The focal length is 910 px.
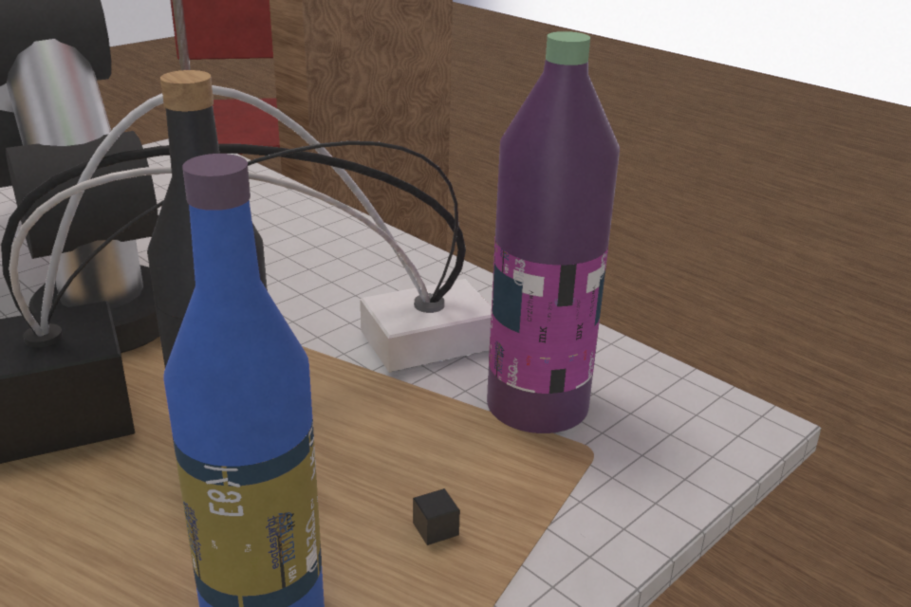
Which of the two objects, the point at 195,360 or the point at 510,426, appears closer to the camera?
the point at 195,360

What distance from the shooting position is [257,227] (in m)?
1.09

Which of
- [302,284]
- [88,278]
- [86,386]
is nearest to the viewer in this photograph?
[86,386]

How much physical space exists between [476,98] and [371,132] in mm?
2695

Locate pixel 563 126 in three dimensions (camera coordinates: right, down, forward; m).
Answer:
(0.075, -0.123, 0.636)

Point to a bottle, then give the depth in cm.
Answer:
(551, 246), 66.8 cm

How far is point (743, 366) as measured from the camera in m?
2.40

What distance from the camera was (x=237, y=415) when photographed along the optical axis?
0.46 metres

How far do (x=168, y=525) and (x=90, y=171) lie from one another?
0.26 meters

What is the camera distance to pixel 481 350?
853mm

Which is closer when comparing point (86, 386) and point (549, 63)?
point (549, 63)

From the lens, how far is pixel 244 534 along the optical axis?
1.632ft

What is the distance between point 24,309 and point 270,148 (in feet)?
0.71

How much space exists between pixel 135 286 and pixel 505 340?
366 millimetres

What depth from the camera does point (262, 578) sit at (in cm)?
51.5

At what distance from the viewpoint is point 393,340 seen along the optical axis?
806 millimetres

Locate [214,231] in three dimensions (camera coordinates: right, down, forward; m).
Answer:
(-0.114, -0.034, 0.434)

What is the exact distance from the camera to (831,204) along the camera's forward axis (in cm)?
338.3
